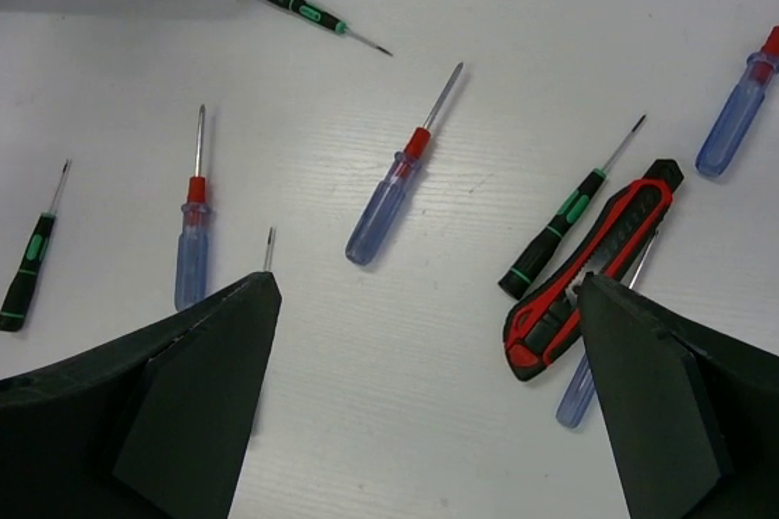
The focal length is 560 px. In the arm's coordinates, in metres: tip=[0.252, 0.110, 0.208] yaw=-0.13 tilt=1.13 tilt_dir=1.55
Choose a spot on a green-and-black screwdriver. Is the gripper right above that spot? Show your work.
Green-and-black screwdriver: pixel (557, 232)
Where the gripper would land: (508, 325)
Offset right in the picture ≈ 0.032 m
Offset up in the picture ≈ 0.056 m
Picture right, in the arm's axes = (cos(yaw), sin(yaw)) = (cos(-0.13), sin(-0.13)) = (0.992, -0.130)
Picture up, in the arm's axes = (-sin(yaw), cos(yaw)) = (0.130, 0.992)
Move = offset right × picture right + offset up × picture up = 0.032 × (0.992, -0.130) + 0.056 × (0.130, 0.992) = (0.039, 0.051) m
Goal = tip + move = (0.252, 0.110) + (0.039, 0.051) = (0.291, 0.161) m
Distance to move = √(0.039² + 0.051²) = 0.064 m
Lined up (within 0.02 m)? 0.064 ≥ 0.02, so no
